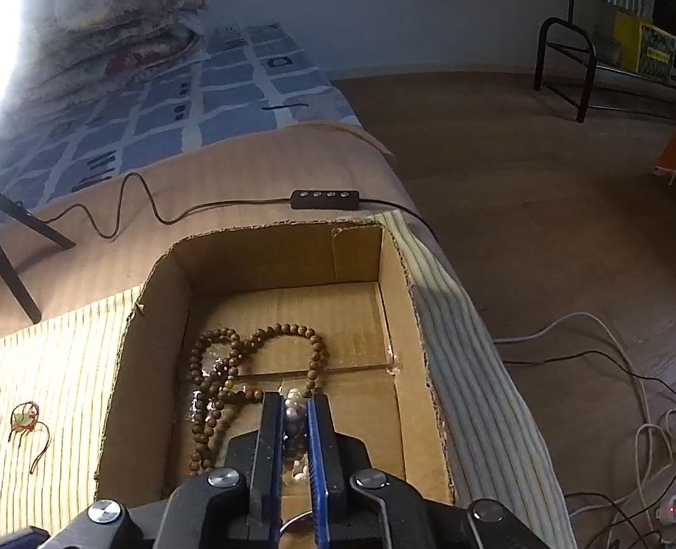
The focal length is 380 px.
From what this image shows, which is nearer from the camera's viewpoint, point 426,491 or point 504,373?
point 426,491

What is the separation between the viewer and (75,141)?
2.176 feet

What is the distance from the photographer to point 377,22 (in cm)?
137.8

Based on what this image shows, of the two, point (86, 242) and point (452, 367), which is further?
point (86, 242)

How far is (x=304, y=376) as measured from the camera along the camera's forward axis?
25.5cm

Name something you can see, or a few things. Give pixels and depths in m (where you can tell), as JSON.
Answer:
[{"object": "small pearl strand", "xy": [294, 412]}, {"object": "red-string charm", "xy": [27, 424]}, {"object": "open cardboard box", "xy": [123, 368], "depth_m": 0.203}]

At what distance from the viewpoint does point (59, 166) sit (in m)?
0.587

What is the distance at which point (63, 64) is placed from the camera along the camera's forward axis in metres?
0.747

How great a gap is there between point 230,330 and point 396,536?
227 mm

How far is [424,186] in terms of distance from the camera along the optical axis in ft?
3.131

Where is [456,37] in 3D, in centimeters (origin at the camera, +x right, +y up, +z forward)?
(57.7, 109.3, 146.9)

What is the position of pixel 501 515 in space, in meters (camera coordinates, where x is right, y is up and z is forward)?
(0.037, -0.050, 0.066)

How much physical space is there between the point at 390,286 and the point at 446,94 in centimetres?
139.1

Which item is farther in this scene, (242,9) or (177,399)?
(242,9)

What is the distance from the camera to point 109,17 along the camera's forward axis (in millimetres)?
700

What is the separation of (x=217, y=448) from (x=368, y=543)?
19.3cm

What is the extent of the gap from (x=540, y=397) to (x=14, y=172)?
1.165 m

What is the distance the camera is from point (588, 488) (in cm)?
45.0
